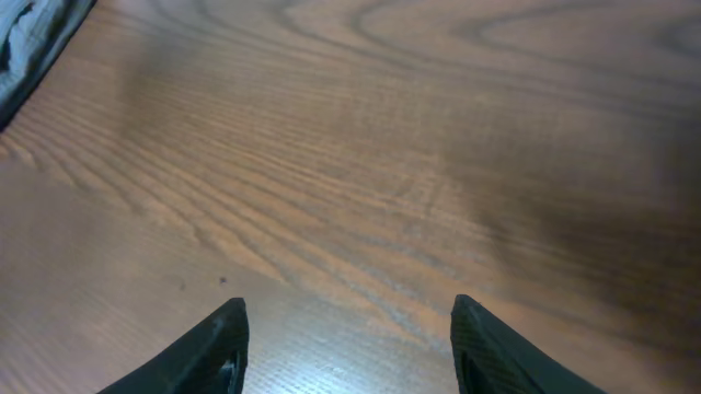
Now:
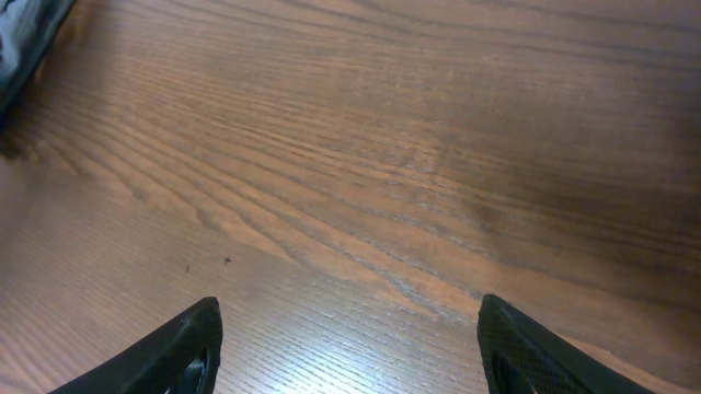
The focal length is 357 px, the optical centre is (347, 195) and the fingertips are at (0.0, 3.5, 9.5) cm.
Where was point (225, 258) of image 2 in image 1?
[220, 278]
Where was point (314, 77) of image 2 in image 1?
[318, 105]
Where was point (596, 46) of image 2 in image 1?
[586, 92]
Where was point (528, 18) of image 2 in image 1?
[523, 61]
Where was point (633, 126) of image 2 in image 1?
[620, 169]
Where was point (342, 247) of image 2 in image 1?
[337, 273]
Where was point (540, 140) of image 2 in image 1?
[532, 178]
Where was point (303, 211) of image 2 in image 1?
[301, 235]
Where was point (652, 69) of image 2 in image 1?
[639, 117]
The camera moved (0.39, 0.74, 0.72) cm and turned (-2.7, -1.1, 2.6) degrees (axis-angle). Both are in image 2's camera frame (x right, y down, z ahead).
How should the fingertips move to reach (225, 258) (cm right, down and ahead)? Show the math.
Same point in image 1: (220, 278)
Lens distortion: small
Without the rotation = (220, 278) rotated by (2.7, 1.1, -2.6) degrees = (232, 265)
Disparity in x = 232 - 225 = 7 px, too small to triangulate
Estimated depth ≈ 28.2 cm
Right of the camera = (x - centre x) * depth / focal length = (225 - 347) * 28.2 / 357 = -9.6 cm
Down from the camera = (y - centre y) * depth / focal length = (258 - 195) * 28.2 / 357 = 5.0 cm
Offset = (right, down, depth) - fingertips = (-9.6, 5.0, 28.2) - (0.0, 3.5, 9.5) = (-9.6, 1.5, 18.7) cm
Between the fingers? no
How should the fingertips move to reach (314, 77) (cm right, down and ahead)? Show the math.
Same point in image 1: (318, 105)
Lens distortion: small, but the point shifts too little to triangulate reliably
Estimated depth ≈ 30.5 cm
Right of the camera = (x - centre x) * depth / focal length = (314 - 347) * 30.5 / 357 = -2.8 cm
Down from the camera = (y - centre y) * depth / focal length = (77 - 195) * 30.5 / 357 = -10.1 cm
Offset = (right, down, depth) - fingertips = (-2.8, -10.1, 30.5) - (0.0, 3.5, 9.5) = (-2.8, -13.6, 21.0) cm
Between the fingers? no
